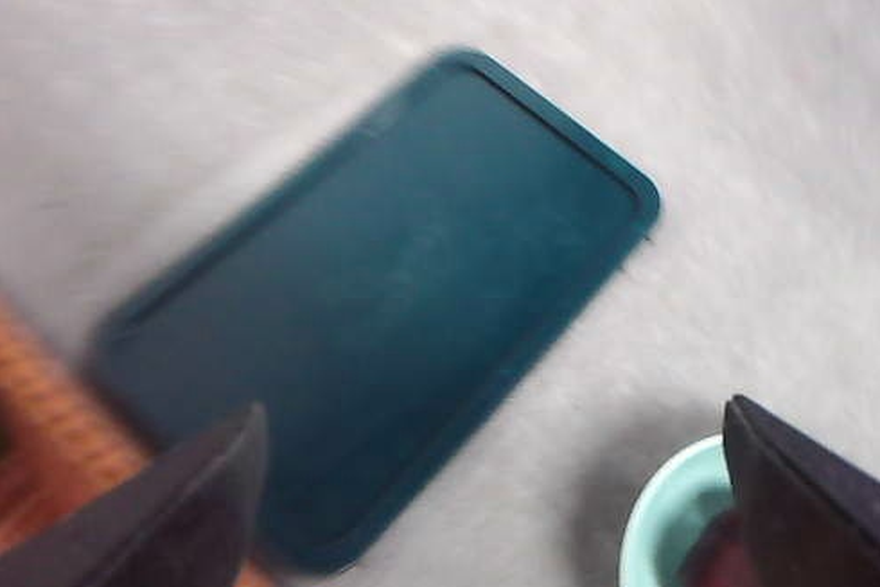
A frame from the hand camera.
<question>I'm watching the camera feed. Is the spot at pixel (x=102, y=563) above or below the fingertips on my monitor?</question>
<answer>below</answer>
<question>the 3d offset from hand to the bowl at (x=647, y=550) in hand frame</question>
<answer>right 2.5 inches, down 7.5 inches, forward 7.2 inches</answer>
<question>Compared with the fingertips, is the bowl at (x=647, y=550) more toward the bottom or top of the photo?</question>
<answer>bottom</answer>
